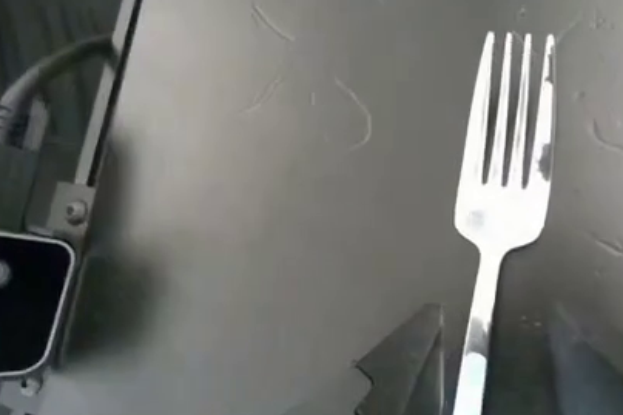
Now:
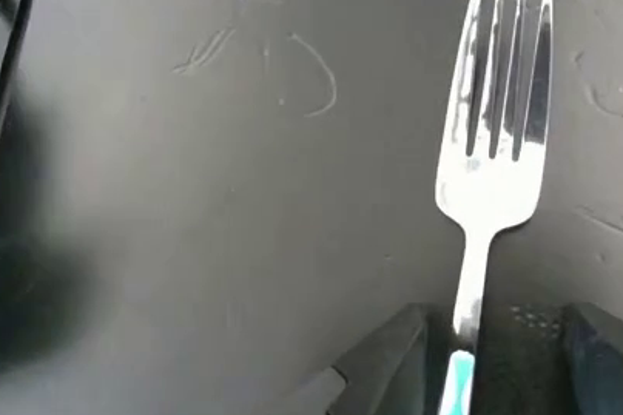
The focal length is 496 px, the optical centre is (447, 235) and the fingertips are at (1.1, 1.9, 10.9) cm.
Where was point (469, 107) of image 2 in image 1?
[484, 142]
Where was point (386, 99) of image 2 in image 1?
[414, 135]
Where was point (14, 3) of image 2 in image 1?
[117, 54]
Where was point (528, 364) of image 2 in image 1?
[533, 366]
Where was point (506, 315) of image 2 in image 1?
[514, 323]
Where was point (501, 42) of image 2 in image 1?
[511, 86]
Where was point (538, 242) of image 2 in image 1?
[545, 260]
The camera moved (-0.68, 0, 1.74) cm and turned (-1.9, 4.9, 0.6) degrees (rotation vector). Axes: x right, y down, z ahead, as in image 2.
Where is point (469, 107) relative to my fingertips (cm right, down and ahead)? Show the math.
Same point in image 1: (484, 142)
Lens distortion: small
Without the rotation = (484, 142) rotated by (1.9, -4.9, -0.6) degrees = (441, 125)
Shift in x = 441 - 469 = -28 px
Pixels from centre = 441 - 447 = -6 px
Depth = (focal length * move right - pixels from centre * move ahead) / shift = (496 * (-0.68) - (-6) * 1.74) / (-28) = (-337.28 - (-10.44)) / (-28) = -326.84 / (-28) = 11.7 cm
Right of the camera = (x - centre x) * depth / focal length = (469 - 447) * 11.7 / 496 = 0.5 cm
Down from the camera = (y - centre y) * depth / focal length = (107 - 235) * 11.7 / 496 = -3.0 cm
Offset = (right, down, depth) - fingertips = (0.5, -3.0, 11.7) - (1.1, 1.9, 10.9) = (-0.6, -4.9, 0.8) cm
Would the fingertips close on that exact spot? no
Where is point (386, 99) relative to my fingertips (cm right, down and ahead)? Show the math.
Same point in image 1: (414, 135)
Lens distortion: small
Without the rotation = (414, 135) rotated by (1.9, -4.9, -0.6) degrees = (369, 117)
Shift in y = 117 - 99 = 18 px
Pixels from centre = 117 - 235 = -118 px
Depth = (focal length * move down - pixels from centre * move ahead) / shift = (496 * 0 - (-118) * 1.74) / 18 = (0 - (-205.32)) / 18 = 205.32 / 18 = 11.4 cm
Right of the camera = (x - centre x) * depth / focal length = (386 - 447) * 11.4 / 496 = -1.4 cm
Down from the camera = (y - centre y) * depth / focal length = (99 - 235) * 11.4 / 496 = -3.1 cm
Offset = (right, down, depth) - fingertips = (-1.4, -3.1, 11.4) - (1.1, 1.9, 10.9) = (-2.5, -5.0, 0.5) cm
Would the fingertips close on that exact spot? no
